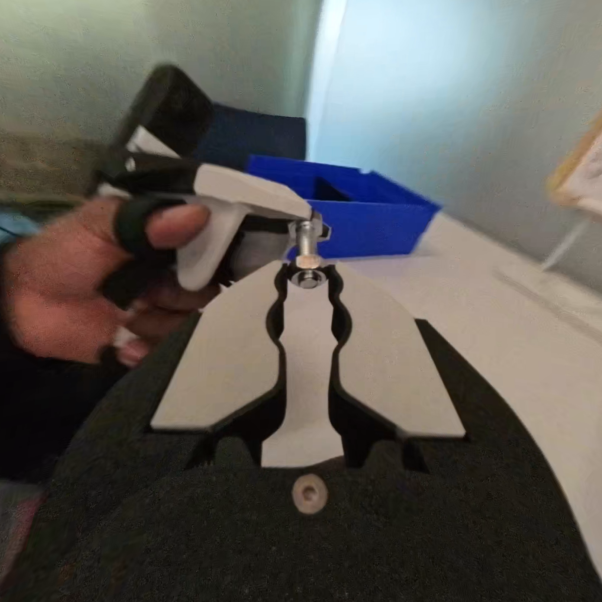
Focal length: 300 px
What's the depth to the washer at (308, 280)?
Approx. 0.132 m
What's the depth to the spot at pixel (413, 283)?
Approx. 0.472 m
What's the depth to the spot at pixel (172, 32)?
Approx. 0.962 m
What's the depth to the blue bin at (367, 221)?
Approx. 0.450 m
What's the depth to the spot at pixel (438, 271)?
Approx. 0.528 m
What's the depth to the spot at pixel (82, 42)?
Approx. 0.882 m
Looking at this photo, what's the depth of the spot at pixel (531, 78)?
Approx. 0.616 m
